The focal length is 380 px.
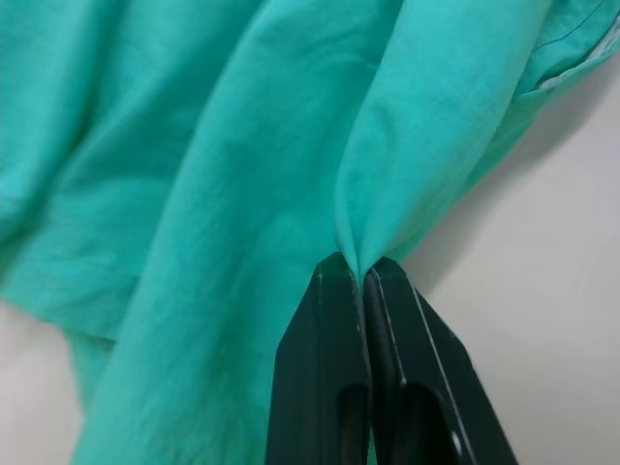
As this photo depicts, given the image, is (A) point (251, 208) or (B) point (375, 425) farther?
(A) point (251, 208)

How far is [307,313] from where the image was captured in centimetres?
7.0

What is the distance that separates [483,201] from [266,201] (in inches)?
2.46

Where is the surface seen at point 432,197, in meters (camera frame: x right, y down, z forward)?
(0.029, -0.008, 0.089)

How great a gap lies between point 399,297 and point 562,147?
0.07m

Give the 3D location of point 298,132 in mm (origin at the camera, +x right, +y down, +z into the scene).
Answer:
(-3, -25, 97)

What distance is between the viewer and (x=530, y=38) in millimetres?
86

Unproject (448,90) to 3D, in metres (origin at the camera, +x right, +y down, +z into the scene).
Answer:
(0.031, -0.031, 0.083)

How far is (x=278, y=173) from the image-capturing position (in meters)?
0.10

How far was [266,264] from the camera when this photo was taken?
9.5 cm

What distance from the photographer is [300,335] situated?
0.07 meters

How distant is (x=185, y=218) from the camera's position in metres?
0.09

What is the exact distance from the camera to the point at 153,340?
8.1cm

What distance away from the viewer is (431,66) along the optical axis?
0.275 feet

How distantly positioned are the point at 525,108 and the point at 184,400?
114 mm

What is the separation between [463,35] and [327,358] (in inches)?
2.88

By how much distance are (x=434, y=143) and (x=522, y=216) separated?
0.04 metres

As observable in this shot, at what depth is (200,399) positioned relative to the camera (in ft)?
0.26

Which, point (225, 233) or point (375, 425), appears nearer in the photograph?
point (375, 425)

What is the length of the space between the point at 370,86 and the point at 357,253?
40 millimetres

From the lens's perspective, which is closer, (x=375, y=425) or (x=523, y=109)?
(x=375, y=425)
